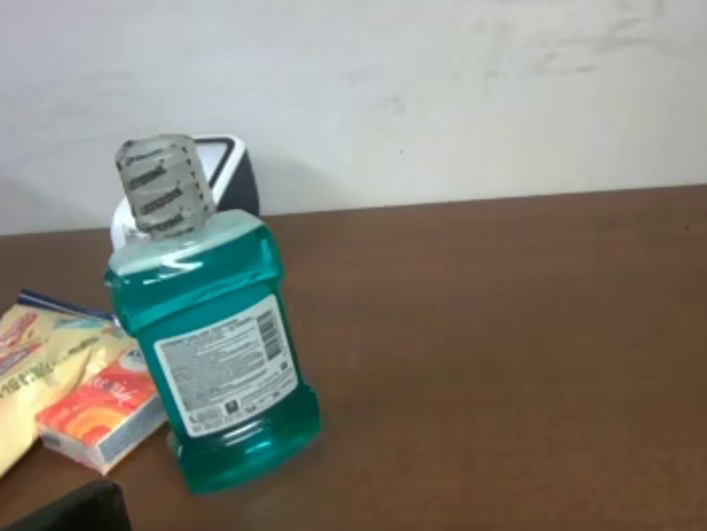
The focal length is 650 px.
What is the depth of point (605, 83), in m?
0.570
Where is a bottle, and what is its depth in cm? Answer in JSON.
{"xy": [195, 278], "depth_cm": 28.0}
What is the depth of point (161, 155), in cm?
25.8
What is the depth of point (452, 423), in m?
0.361
